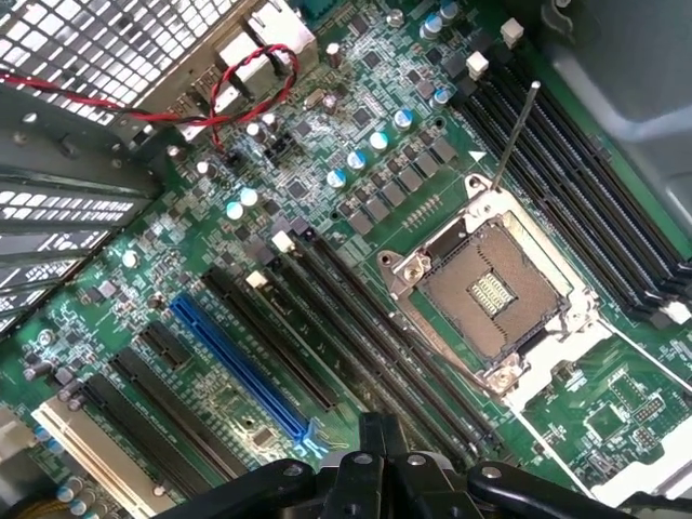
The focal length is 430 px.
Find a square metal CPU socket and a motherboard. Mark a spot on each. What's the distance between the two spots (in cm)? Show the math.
Square metal CPU socket: at (487, 287), depth ≈ 21.1 cm
Motherboard: at (328, 269), depth ≈ 20.9 cm
Gap across the image ≈ 7.9 cm
Depth gap = 21.1 − 20.9 = 0.2 cm
Straight-line distance = √(gap across the image² + depth gap²) = √(7.9² + 0.2²) = 7.9 cm
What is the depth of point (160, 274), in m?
0.21
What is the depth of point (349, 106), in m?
0.20
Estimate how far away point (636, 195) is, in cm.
20.8
